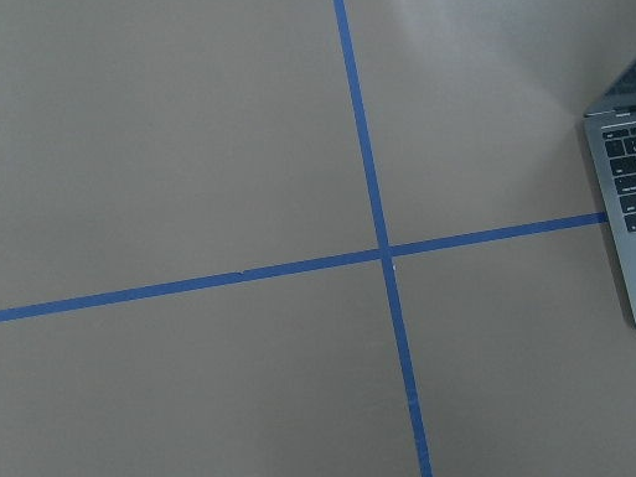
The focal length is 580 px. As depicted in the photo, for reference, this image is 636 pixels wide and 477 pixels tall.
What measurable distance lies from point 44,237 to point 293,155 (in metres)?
0.239

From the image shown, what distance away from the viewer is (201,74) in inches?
22.18

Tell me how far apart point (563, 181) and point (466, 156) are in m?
0.096

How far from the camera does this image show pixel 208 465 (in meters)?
0.499

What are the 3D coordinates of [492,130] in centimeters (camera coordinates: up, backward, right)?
(10.5, -55.5, 17.0)

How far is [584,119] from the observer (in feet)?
1.823

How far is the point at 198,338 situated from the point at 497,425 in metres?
0.279

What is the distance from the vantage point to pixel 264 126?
1.818 ft

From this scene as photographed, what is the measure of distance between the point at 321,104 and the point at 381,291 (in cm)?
18.9

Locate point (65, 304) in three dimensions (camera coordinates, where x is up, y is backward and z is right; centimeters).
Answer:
(-5.9, -52.3, -22.6)

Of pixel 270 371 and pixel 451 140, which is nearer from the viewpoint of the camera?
pixel 270 371

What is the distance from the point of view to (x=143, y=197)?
541mm

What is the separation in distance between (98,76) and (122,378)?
28.5cm

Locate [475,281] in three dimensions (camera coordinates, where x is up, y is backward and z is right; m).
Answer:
(-0.040, -0.529, 0.146)

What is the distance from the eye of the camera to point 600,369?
51.4 centimetres

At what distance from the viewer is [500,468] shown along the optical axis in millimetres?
498

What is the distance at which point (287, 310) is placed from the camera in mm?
523

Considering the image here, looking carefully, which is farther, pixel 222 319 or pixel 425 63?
pixel 425 63

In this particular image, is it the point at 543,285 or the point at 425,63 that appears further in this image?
the point at 425,63

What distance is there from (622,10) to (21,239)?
0.628 m

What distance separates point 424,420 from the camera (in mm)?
506
